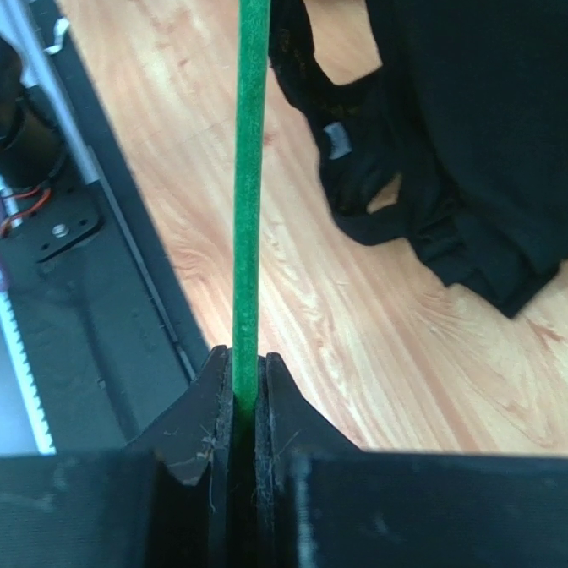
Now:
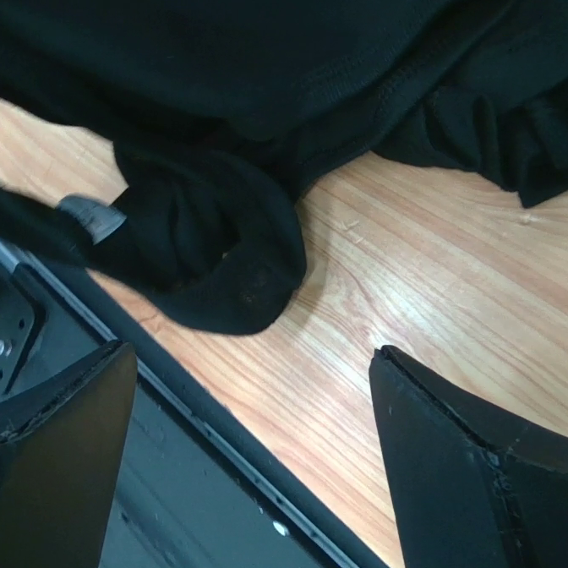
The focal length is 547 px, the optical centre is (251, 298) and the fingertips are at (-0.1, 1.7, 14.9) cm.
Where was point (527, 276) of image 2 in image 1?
[418, 357]
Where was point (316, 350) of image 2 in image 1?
[285, 340]
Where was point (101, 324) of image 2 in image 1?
[139, 254]
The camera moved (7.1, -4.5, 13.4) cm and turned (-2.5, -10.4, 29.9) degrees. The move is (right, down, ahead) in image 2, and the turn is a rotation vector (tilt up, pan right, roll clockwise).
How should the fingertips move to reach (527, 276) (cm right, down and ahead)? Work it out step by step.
Same point in image 1: (418, 357)
Lens distortion: small
Corrected for the turn = (418, 357) rotated by (2.5, 10.4, -29.9) degrees = (531, 213)
Disparity in y = 213 - 276 = -63 px
Pixels from centre = 213 - 298 = -85 px
Depth = (focal length · move down - pixels from centre · move ahead) / disparity = (547 · (-4.5) - (-85) · 13.4) / (-63) = (-2461.5 - (-1139)) / (-63) = -1322.5 / (-63) = 21.0 cm
Right of the camera = (x - centre x) · depth / focal length = (527 - 251) · 21.0 / 547 = 10.6 cm
Down from the camera = (y - centre y) · depth / focal length = (276 - 298) · 21.0 / 547 = -0.8 cm
From the fingertips = (right, down, depth) - fingertips = (10.6, -0.8, 21.0) - (-0.1, 1.7, 14.9) = (10.7, -2.5, 6.1) cm
Between the fingers? no
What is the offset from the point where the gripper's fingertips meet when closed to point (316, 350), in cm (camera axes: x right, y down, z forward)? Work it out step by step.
Same point in image 1: (285, 340)
Lens distortion: small
Corrected for the turn = (285, 340) rotated by (2.5, 10.4, -29.9) degrees = (393, 269)
Disparity in y = 269 - 350 = -81 px
Pixels from centre = 269 - 298 = -29 px
Depth = (focal length · move down - pixels from centre · move ahead) / disparity = (547 · (-4.5) - (-29) · 13.4) / (-81) = (-2461.5 - (-388.6)) / (-81) = -2072.9 / (-81) = 25.6 cm
Right of the camera = (x - centre x) · depth / focal length = (316 - 251) · 25.6 / 547 = 3.0 cm
Down from the camera = (y - centre y) · depth / focal length = (350 - 298) · 25.6 / 547 = 2.4 cm
From the fingertips = (right, down, depth) - fingertips = (3.0, 2.4, 25.6) - (-0.1, 1.7, 14.9) = (3.1, 0.7, 10.7) cm
Between the fingers? no
